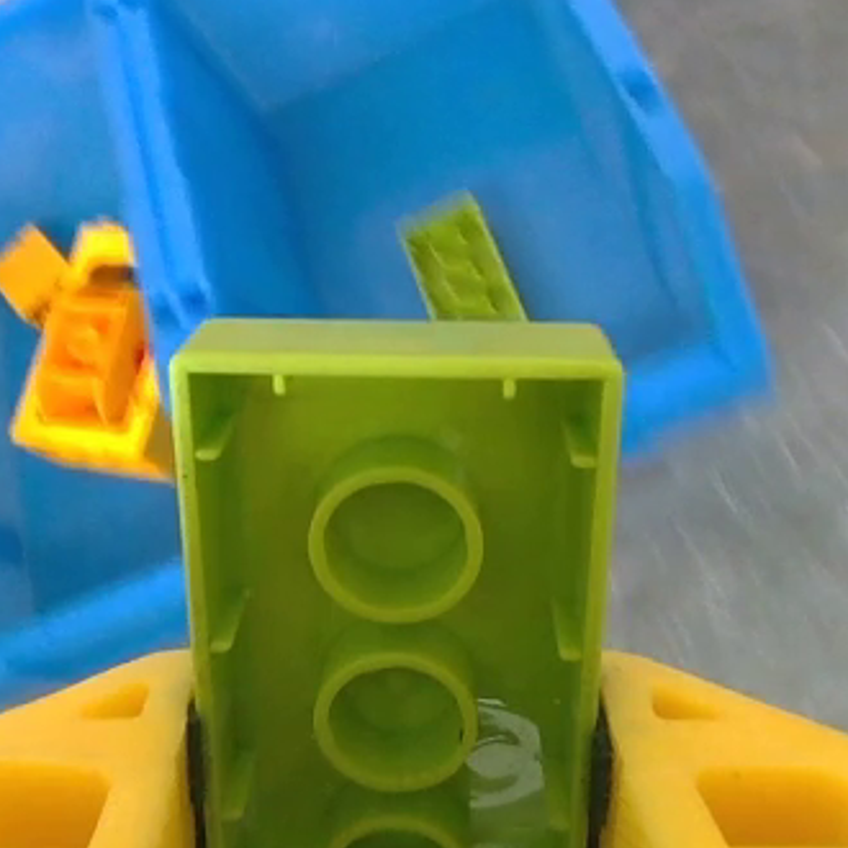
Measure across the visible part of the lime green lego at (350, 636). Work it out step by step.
Physical size: about 3.0 cm
Edges: (194, 636), (600, 636)
Apparent size = 600 - 194 = 406 px
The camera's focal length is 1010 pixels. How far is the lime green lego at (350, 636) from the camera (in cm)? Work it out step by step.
Distance = focal length * physical size / apparent size = 1010 * 3.0 / 406 = 7.5 cm
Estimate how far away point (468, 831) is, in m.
0.08
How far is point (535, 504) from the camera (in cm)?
7.8
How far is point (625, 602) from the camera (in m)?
0.33
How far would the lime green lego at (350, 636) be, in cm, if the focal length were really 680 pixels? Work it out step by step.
Distance = focal length * physical size / apparent size = 680 * 3.0 / 406 = 5.0 cm
